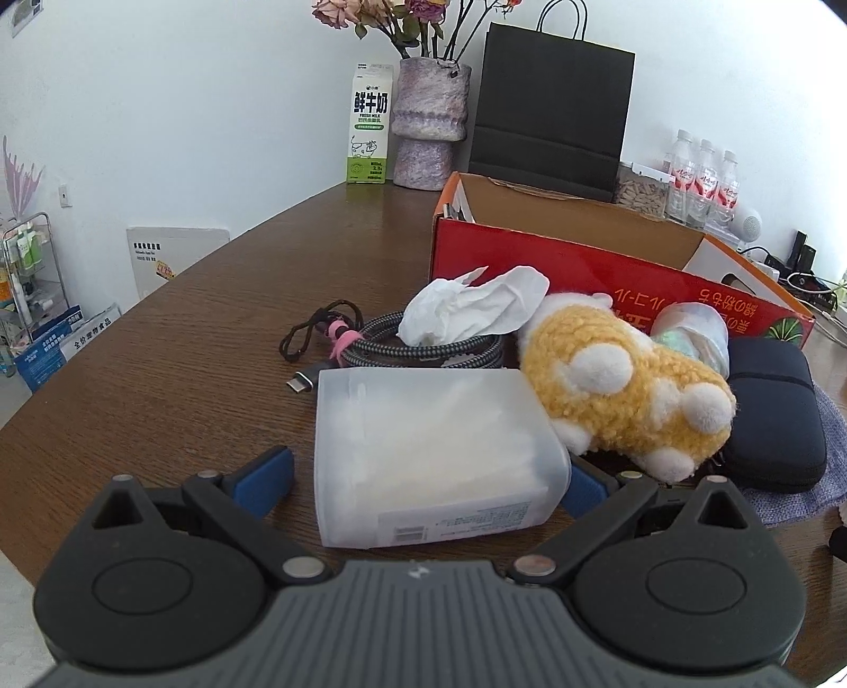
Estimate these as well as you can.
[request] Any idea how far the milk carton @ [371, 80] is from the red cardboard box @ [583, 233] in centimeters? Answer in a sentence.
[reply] The red cardboard box @ [583, 233] lies at a distance from the milk carton @ [371, 80] of about 46.1 cm.
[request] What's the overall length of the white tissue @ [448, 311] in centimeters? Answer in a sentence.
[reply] The real-world length of the white tissue @ [448, 311] comes to approximately 7.0 cm.
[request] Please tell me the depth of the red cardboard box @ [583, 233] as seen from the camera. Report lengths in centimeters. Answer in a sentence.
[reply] The red cardboard box @ [583, 233] sits 41.9 cm from the camera.
